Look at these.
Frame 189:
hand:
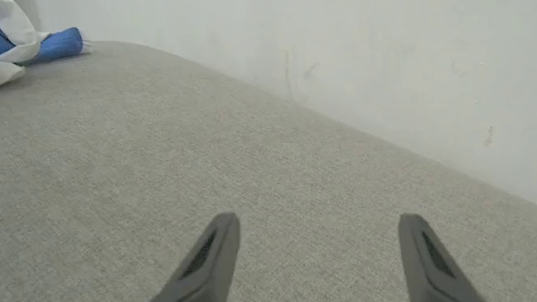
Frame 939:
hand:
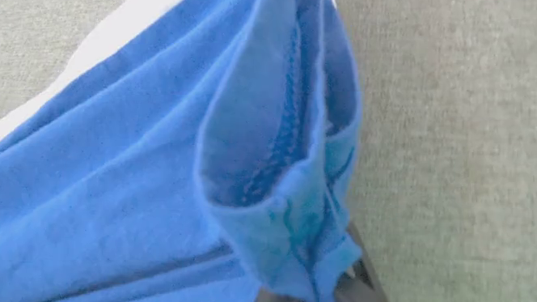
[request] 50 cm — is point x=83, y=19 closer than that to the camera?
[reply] Yes.
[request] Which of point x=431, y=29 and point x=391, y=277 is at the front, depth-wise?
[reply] Looks like point x=391, y=277.
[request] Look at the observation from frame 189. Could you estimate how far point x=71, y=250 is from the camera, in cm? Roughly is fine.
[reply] About 19 cm from the camera.
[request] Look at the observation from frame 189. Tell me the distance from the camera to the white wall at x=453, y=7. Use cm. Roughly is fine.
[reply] Approximately 37 cm.
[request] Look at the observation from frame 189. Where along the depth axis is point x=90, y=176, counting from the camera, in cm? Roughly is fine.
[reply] Somewhere near 25 cm.
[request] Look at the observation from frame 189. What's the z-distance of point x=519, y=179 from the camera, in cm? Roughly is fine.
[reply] I'd estimate 36 cm.
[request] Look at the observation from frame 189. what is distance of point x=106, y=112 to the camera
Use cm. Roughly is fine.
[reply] Depth: 33 cm.
